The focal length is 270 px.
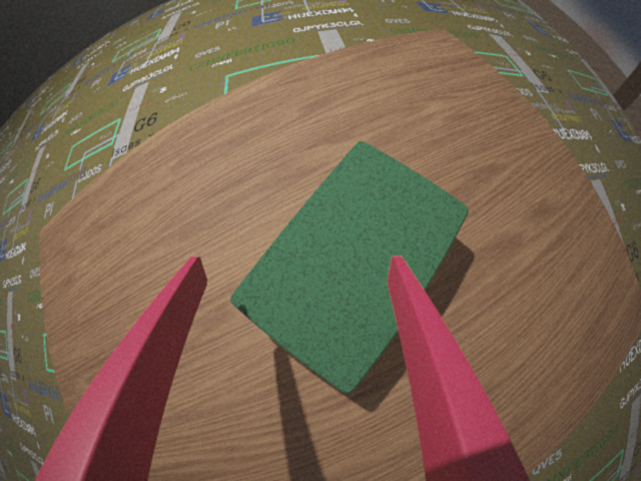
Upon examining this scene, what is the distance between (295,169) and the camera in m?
0.174

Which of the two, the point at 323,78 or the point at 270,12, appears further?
the point at 270,12

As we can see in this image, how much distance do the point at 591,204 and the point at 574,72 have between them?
25.2cm

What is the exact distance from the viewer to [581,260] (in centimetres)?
13.8

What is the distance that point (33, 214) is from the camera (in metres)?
0.196

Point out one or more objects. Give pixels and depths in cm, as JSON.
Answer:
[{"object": "sponge", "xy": [349, 264], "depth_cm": 11.7}]

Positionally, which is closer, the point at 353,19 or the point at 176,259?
the point at 176,259

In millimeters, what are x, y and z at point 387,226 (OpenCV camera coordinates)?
(31, -6, 121)

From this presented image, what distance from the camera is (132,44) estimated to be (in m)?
0.284

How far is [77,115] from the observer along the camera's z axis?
0.788 ft

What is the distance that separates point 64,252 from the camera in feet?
0.569

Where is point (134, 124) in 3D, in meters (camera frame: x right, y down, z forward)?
(-0.189, -0.118, 0.209)

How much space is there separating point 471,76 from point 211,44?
0.287 m

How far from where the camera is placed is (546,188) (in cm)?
15.7

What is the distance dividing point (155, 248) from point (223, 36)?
0.263m

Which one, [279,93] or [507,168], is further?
[279,93]

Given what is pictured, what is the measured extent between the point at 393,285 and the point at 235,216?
0.376 feet

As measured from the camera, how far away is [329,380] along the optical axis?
103 mm
